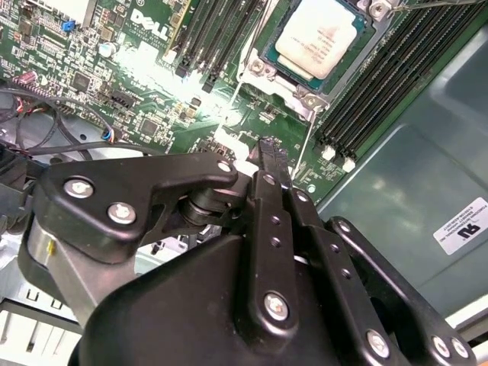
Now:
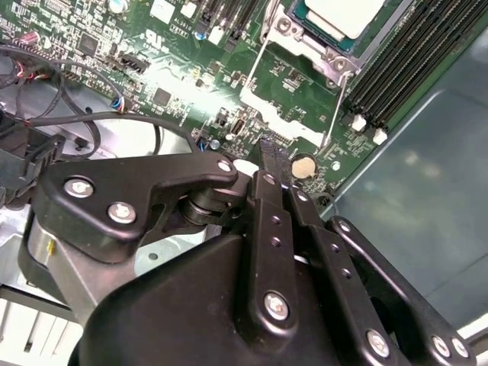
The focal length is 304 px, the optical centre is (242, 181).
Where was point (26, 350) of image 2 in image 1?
[28, 350]
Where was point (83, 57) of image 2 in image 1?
[76, 93]
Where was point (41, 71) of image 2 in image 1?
[39, 106]
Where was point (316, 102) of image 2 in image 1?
[291, 133]
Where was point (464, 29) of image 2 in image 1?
[422, 70]
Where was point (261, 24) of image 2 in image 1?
[238, 65]
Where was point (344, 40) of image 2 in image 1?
[313, 80]
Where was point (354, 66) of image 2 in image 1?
[324, 102]
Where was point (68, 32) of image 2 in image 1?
[62, 71]
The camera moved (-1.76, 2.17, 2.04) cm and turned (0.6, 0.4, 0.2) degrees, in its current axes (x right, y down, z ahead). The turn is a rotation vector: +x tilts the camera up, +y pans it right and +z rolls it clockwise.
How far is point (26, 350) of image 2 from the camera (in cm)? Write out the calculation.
In image 1: (28, 350)
Lens distortion: small
Without the rotation = (28, 350) rotated by (-0.6, -0.4, -0.2) degrees = (24, 356)
Shift in y = 356 - 350 = 6 px, too small to triangulate
Depth ~ 47.2 cm
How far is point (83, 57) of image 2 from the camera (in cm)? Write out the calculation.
In image 1: (76, 93)
Lens distortion: small
Without the rotation = (76, 93) rotated by (-0.6, -0.4, -0.2) degrees = (73, 97)
Shift in y = 97 - 57 = 40 px
Pixels from centre = 97 - 181 = -84 px
Depth = (focal length * move down - pixels from centre * move ahead) / shift = (304 * 2.17 - (-84) * 2.04) / 40 = (659.68 - (-171.36)) / 40 = 831.04 / 40 = 20.8 cm
